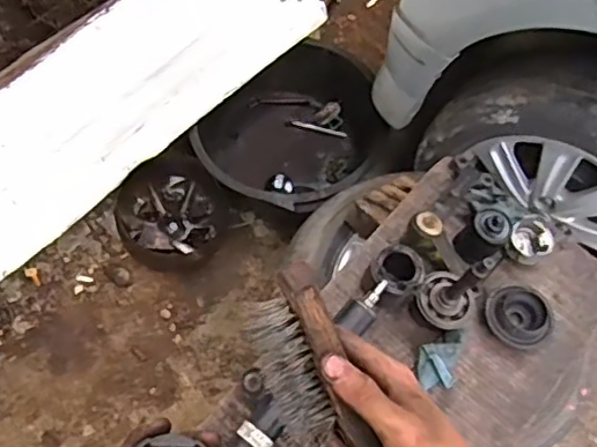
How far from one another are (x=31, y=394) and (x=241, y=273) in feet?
1.695

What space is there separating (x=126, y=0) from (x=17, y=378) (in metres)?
0.786

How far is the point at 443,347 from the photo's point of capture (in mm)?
929

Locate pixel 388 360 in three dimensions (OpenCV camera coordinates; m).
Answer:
(0.053, 0.082, 0.391)

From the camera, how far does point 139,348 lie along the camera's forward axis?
1.396m

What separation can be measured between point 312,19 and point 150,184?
53.2cm

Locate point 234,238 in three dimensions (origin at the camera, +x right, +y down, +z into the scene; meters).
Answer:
(-0.150, 0.036, 1.530)

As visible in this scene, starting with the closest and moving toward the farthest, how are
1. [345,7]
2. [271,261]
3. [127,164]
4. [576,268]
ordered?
[576,268] < [127,164] < [271,261] < [345,7]

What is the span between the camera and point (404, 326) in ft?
3.181

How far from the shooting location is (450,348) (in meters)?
0.930

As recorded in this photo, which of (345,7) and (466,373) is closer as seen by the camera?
(466,373)

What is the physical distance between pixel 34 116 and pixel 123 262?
0.390 meters

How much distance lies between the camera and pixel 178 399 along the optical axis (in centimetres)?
136.6

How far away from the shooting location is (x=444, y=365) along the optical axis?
0.927m

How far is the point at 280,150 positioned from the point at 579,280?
0.794 meters

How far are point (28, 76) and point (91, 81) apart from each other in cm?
12.3

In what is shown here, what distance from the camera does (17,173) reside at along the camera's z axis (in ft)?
4.012

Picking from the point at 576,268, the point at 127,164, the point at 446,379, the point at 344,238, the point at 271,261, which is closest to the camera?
the point at 446,379

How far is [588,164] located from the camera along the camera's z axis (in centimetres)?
125.3

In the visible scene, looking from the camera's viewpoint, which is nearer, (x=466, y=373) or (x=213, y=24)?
(x=466, y=373)

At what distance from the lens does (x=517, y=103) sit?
48.44 inches

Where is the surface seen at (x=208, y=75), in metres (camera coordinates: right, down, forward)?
(-0.199, -0.325, 1.471)

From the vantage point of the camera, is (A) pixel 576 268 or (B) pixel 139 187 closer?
(A) pixel 576 268
